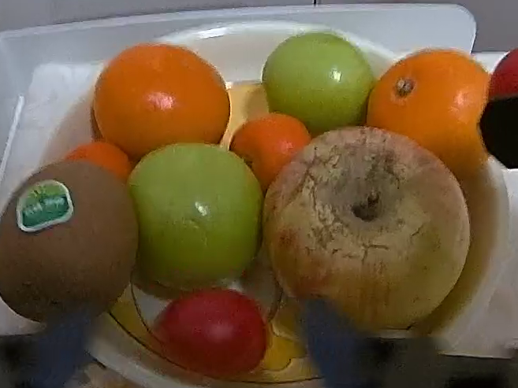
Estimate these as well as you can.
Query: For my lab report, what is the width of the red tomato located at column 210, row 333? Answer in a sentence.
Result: A gripper closing on the red tomato located at column 210, row 333 needs an opening of about 3.8 cm.
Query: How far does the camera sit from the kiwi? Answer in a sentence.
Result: The estimated depth of the kiwi from the camera is 17.5 cm.
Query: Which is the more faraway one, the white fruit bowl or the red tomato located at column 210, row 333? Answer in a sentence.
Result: From the camera's viewpoint, the farther of the white fruit bowl and the red tomato located at column 210, row 333 is the white fruit bowl.
